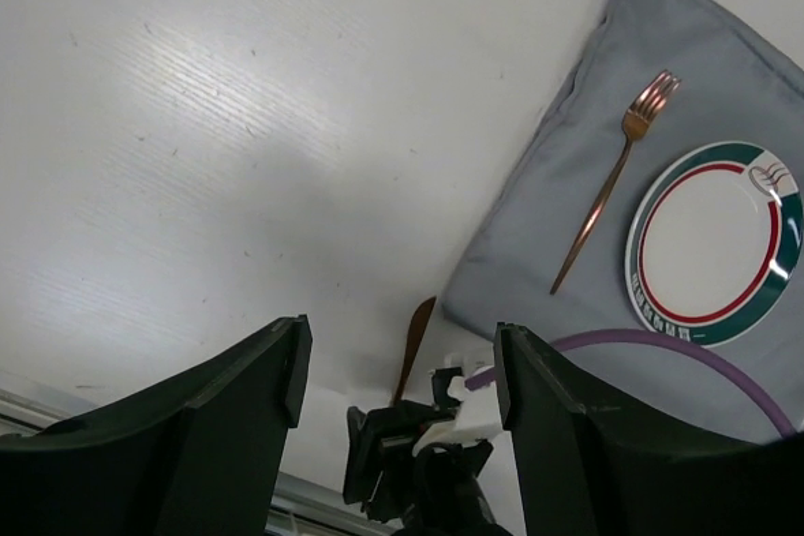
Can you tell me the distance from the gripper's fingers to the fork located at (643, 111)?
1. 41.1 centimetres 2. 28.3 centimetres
1. 41.1 centimetres
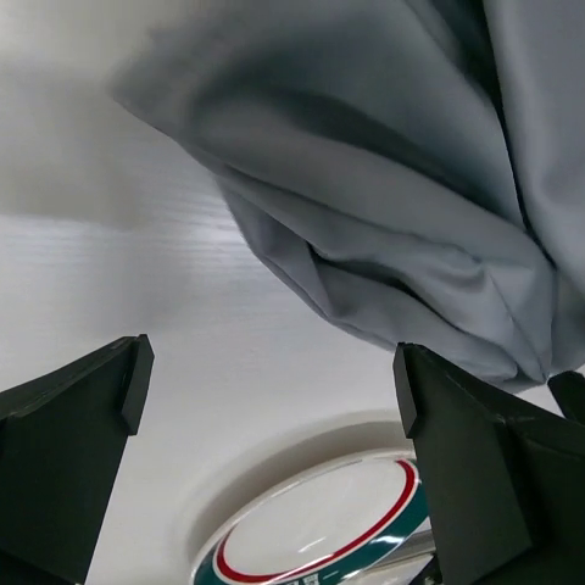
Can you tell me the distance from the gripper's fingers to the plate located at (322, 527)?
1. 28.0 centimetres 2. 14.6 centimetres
1. 28.0 centimetres
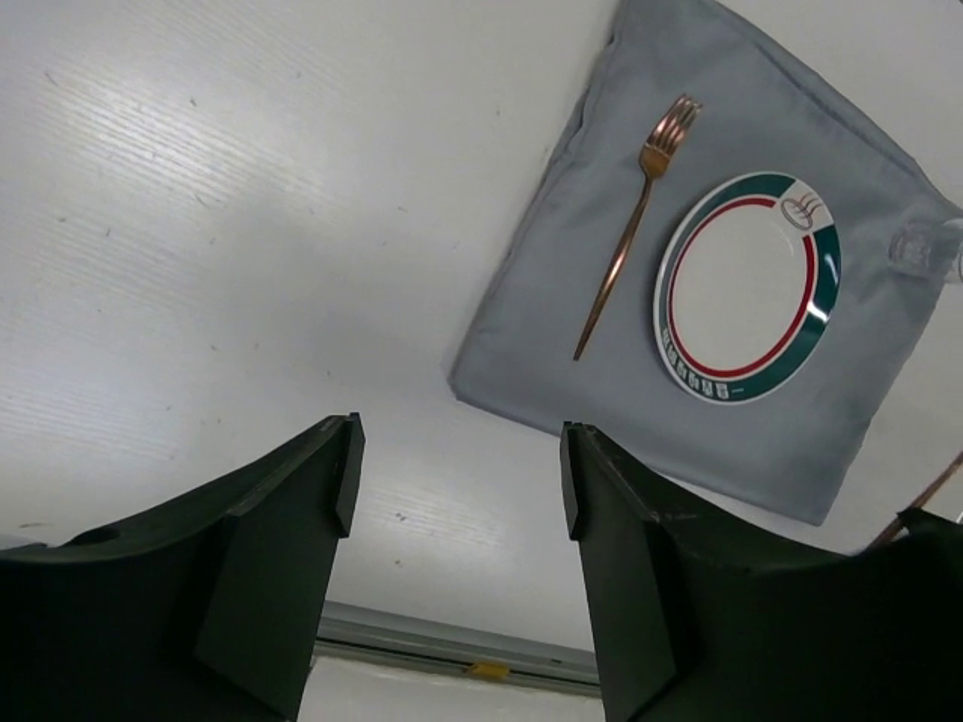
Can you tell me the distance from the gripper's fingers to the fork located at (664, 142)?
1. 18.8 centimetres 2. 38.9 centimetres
2. 38.9 centimetres
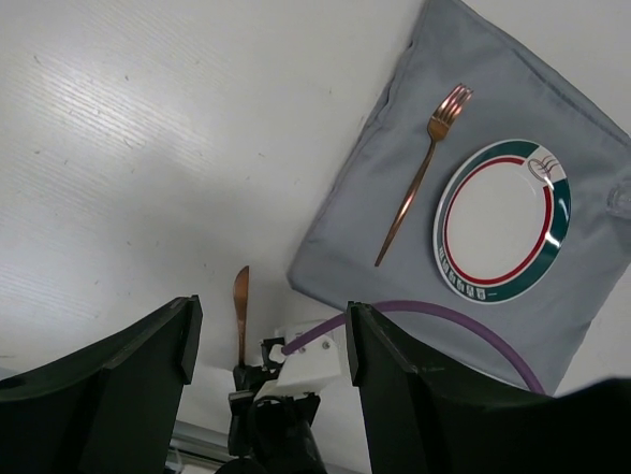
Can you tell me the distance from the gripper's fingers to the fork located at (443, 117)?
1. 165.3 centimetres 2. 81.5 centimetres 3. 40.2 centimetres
3. 40.2 centimetres
